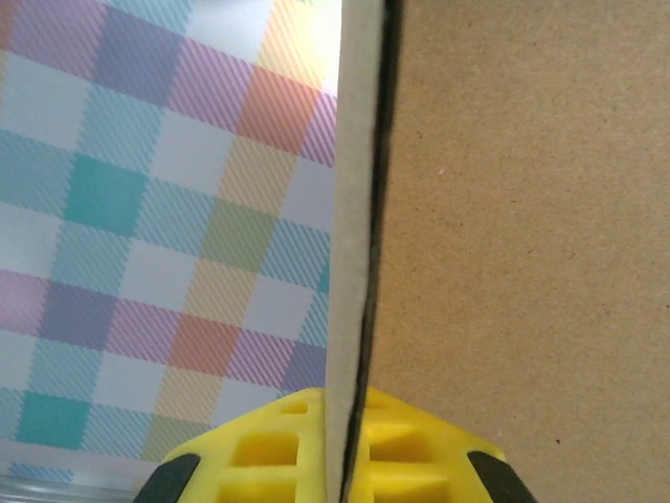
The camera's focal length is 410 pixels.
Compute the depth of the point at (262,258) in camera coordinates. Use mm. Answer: About 586 millimeters.
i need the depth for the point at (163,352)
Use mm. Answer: About 601 millimeters.
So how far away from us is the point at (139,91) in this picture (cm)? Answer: About 49.8 centimeters.
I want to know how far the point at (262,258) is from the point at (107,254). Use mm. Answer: About 205 millimeters.
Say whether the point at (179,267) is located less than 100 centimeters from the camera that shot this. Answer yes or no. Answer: Yes.
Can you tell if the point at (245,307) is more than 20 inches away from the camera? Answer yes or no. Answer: Yes.
